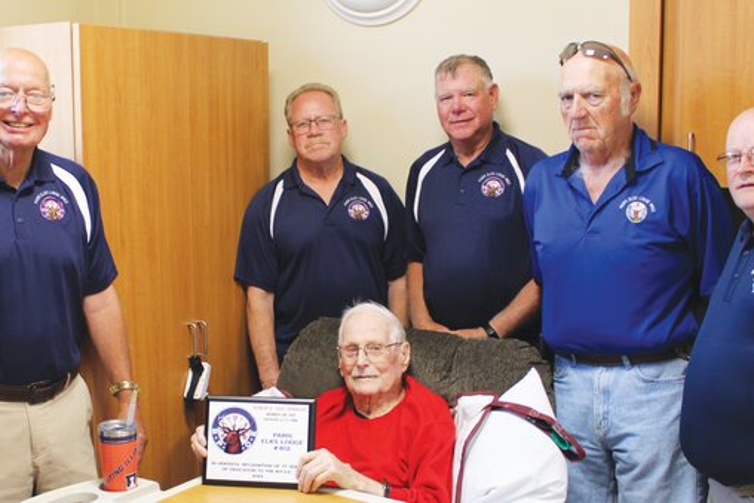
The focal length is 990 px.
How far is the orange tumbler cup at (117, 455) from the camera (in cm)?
214.1
